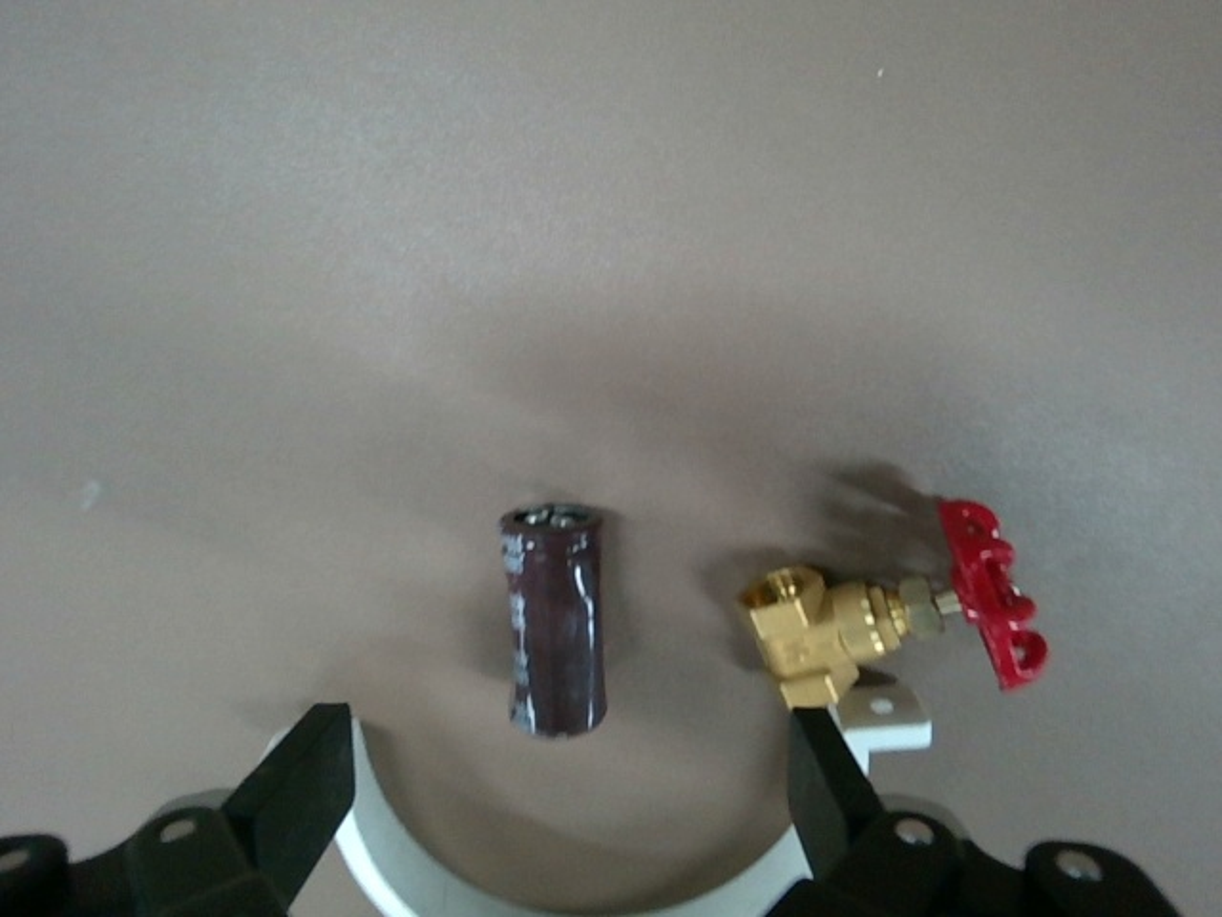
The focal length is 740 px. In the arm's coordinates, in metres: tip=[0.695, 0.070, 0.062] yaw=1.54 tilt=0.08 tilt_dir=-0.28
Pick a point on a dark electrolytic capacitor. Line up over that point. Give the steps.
Dark electrolytic capacitor: pixel (554, 616)
Going straight down, the gripper lands at: (583, 663)
Error right in the picture: about -0.007 m
Error up in the picture: about 0.015 m
Picture right, in the arm's axes = (cos(yaw), sin(yaw)) = (cos(1.54), sin(1.54)) = (0.031, 1.000)
Picture up, in the arm's axes = (-sin(yaw), cos(yaw)) = (-1.000, 0.031)
Move = error right * picture right + error up * picture up = -0.007 * (0.031, 1.000) + 0.015 * (-1.000, 0.031) = (-0.015, -0.007) m
Target = tip + move = (0.695, 0.070) + (-0.015, -0.007) = (0.680, 0.063) m
Length of the move = sqrt((-0.015)^2 + (-0.007)^2) = 0.017 m
Lined up to begin with (within 0.02 m)? 0.017 < 0.02, so yes
